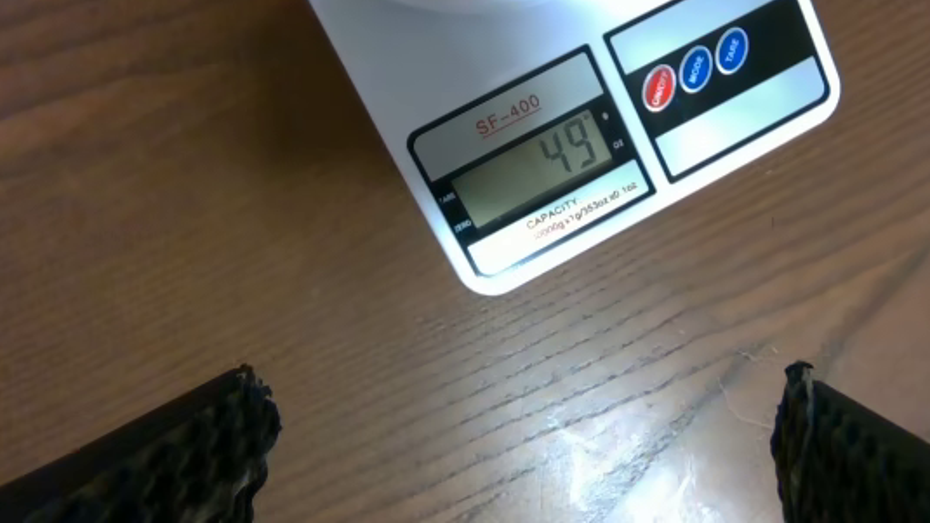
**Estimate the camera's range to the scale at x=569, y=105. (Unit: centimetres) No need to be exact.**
About 19 cm from the camera.

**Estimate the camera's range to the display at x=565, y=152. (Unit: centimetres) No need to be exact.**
About 19 cm from the camera.

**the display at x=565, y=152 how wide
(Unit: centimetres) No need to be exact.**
2 cm

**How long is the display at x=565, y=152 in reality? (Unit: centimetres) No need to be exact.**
That's around 5 cm.

